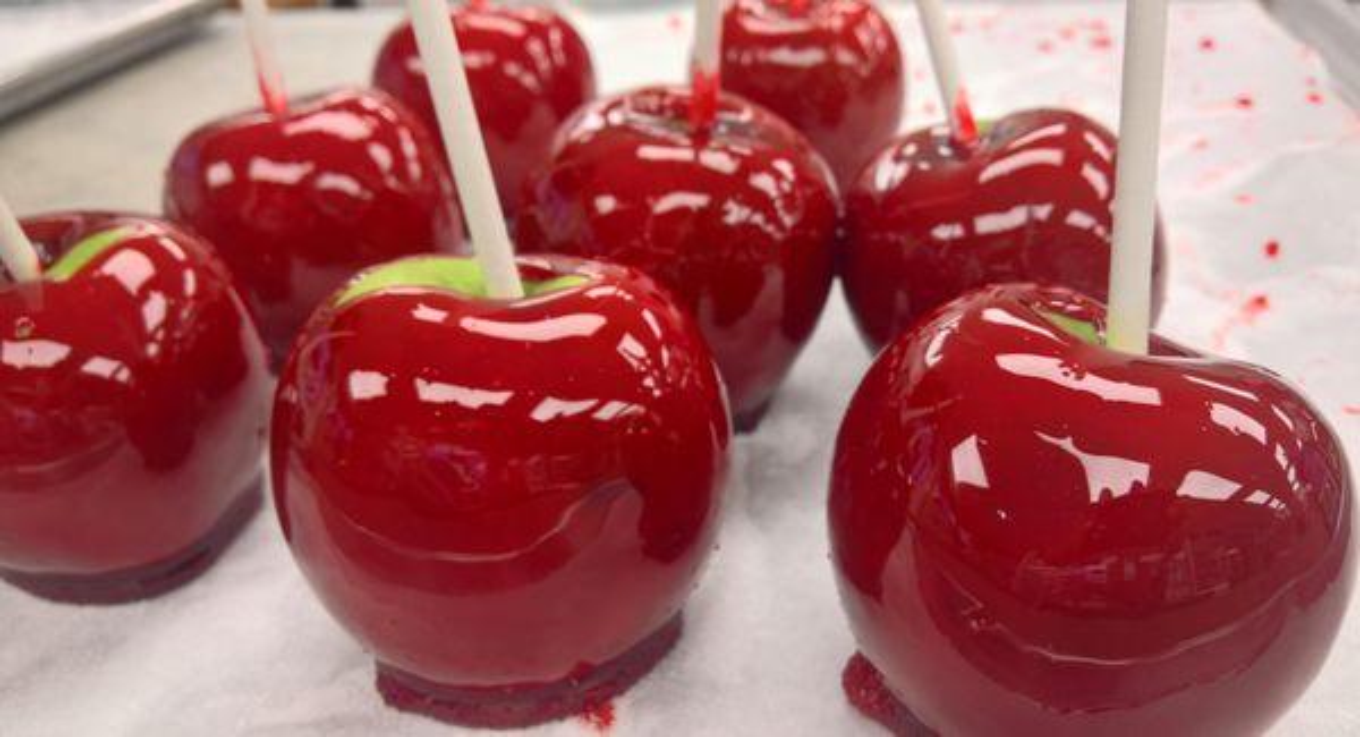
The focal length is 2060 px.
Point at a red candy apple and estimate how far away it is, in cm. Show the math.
Position in the image: (504, 479)
Opposite edges: (445, 257), (558, 715)
Apparent span = √((558 - 445)² + (715 - 257)²) = 472 px
Physical span ≈ 8.0 cm
Depth = focal length · physical span / apparent span = 2060 · 8.0 / 472 = 34.9 cm
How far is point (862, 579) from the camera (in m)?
0.347
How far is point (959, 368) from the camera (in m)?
0.335
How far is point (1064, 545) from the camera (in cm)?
31.9
